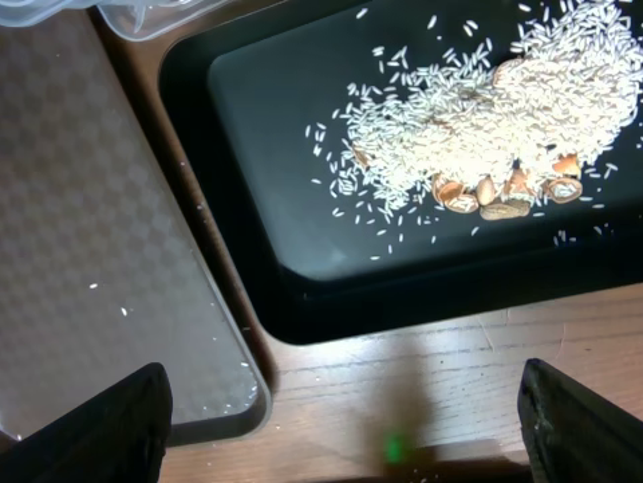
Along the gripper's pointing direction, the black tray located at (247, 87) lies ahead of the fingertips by 19.5 centimeters.
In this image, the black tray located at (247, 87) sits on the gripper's left.
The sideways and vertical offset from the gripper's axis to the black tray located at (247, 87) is 5.3 centimeters left and 4.7 centimeters up.
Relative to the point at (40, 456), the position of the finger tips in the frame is higher.
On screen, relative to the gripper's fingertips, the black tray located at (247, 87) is higher.
